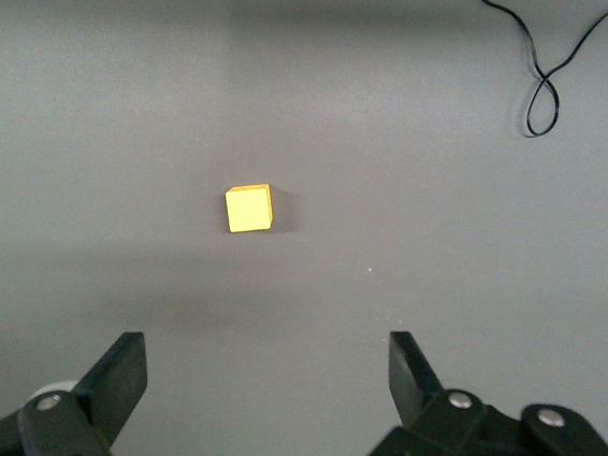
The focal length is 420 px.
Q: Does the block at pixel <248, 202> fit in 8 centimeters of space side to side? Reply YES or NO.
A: YES
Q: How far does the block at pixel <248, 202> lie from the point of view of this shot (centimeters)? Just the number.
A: 50.7
